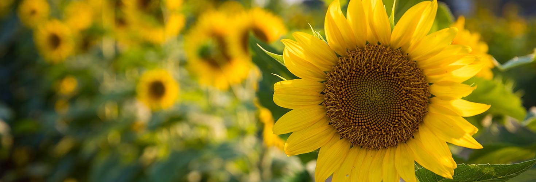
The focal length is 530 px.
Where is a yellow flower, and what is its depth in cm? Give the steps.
Position in the image: (215, 52)
Opposite edges: (202, 16), (228, 87)
Apparent size = √((228 − 202)² + (87 − 16)²) = 76 px
True size ≈ 17.0 cm
Distance from the camera = focal length × true size ÷ apparent size = 530 × 17.0 ÷ 76 = 118.6 cm
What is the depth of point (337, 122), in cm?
46.8
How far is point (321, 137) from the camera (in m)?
0.466
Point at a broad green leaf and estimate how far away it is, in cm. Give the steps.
Position in the image: (497, 97)
Opposite edges: (466, 80), (525, 113)
Apparent size = √((525 − 466)² + (113 − 80)²) = 68 px
True size ≈ 6.7 cm
Distance from the camera = focal length × true size ÷ apparent size = 530 × 6.7 ÷ 68 = 52.2 cm
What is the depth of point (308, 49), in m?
0.446
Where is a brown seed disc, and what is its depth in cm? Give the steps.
Position in the image: (376, 97)
Opposite edges: (327, 76), (423, 116)
Apparent size = √((423 − 327)² + (116 − 76)²) = 104 px
True size ≈ 9.1 cm
Distance from the camera = focal length × true size ÷ apparent size = 530 × 9.1 ÷ 104 = 46.4 cm
